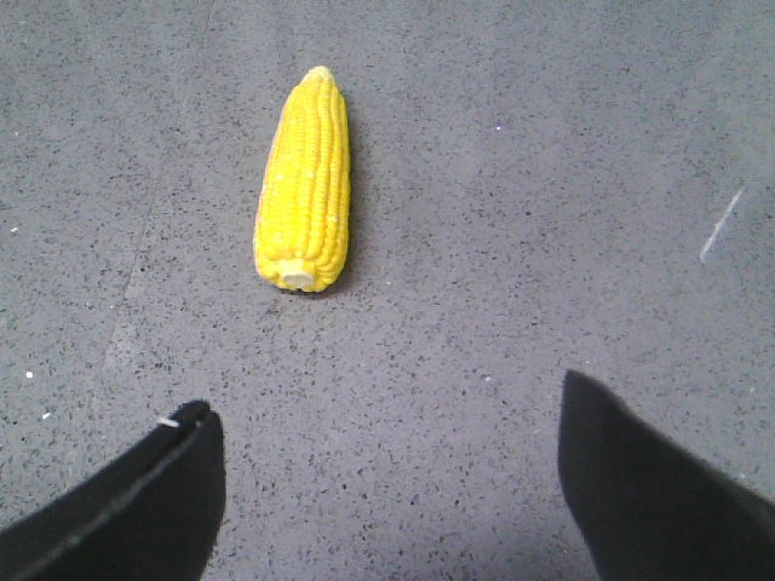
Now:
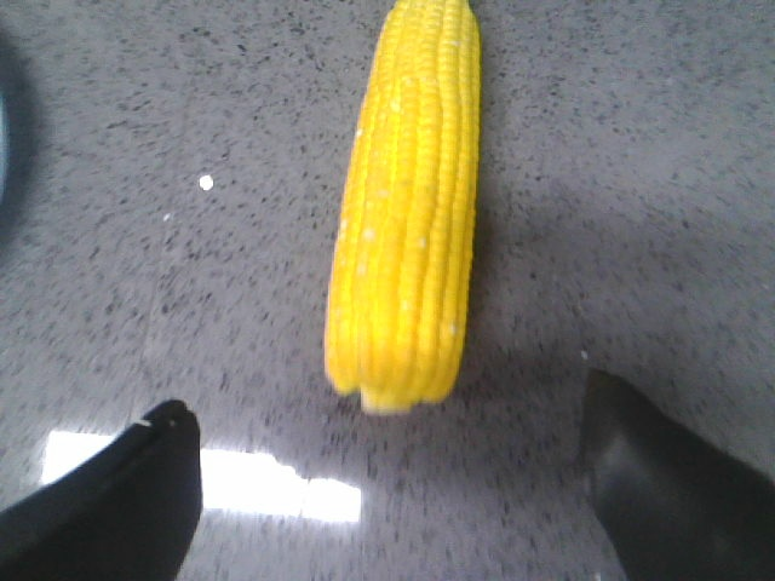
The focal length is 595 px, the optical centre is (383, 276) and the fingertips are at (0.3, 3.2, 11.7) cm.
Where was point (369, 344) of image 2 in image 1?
[280, 225]
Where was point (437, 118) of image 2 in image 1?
[318, 123]
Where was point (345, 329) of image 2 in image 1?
[265, 224]
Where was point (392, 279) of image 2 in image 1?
[294, 192]
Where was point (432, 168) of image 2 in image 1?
[316, 144]
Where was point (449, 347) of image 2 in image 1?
[334, 228]
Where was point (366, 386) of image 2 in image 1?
[281, 255]
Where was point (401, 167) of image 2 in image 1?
[297, 144]
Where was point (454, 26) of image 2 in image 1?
[327, 90]
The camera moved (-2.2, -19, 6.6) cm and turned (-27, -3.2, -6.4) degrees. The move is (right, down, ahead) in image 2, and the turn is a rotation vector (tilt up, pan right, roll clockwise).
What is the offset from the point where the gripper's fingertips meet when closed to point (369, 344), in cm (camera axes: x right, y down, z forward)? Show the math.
In image 1: (280, 225)
Lens distortion: small
Corrected for the turn = (280, 225) rotated by (27, 3.2, 6.4) degrees = (324, -104)
Parallax in y = -104 - 344 = -448 px
Pixels from centre = -104 - 276 = -380 px
Depth = (focal length * move down - pixels from centre * move ahead) / parallax = (595 * (-19) - (-380) * 6.6) / (-448) = (-11305 - (-2508)) / (-448) = -8797 / (-448) = 19.6 cm
Right of the camera = (x - centre x) * depth / focal length = (369 - 383) * 19.6 / 595 = -0.5 cm
Down from the camera = (y - centre y) * depth / focal length = (344 - 276) * 19.6 / 595 = 2.2 cm
From the fingertips = (right, down, depth) - fingertips = (-0.5, 2.2, 19.6) - (0.3, 3.2, 11.7) = (-0.8, -1.0, 7.9) cm
Between the fingers? no
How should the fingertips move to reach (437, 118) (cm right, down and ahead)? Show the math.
In image 1: (318, 123)
Lens distortion: small
Corrected for the turn = (318, 123) rotated by (27, 3.2, 6.4) degrees = (379, -254)
Parallax in y = -254 - 118 = -372 px
Pixels from centre = -254 - 276 = -530 px
Depth = (focal length * move down - pixels from centre * move ahead) / parallax = (595 * (-19) - (-530) * 6.6) / (-372) = (-11305 - (-3498)) / (-372) = -7807 / (-372) = 21.0 cm
Right of the camera = (x - centre x) * depth / focal length = (437 - 383) * 21.0 / 595 = 1.9 cm
Down from the camera = (y - centre y) * depth / focal length = (118 - 276) * 21.0 / 595 = -5.6 cm
From the fingertips = (right, down, depth) - fingertips = (1.9, -5.6, 21.0) - (0.3, 3.2, 11.7) = (1.6, -8.8, 9.3) cm
Between the fingers? no
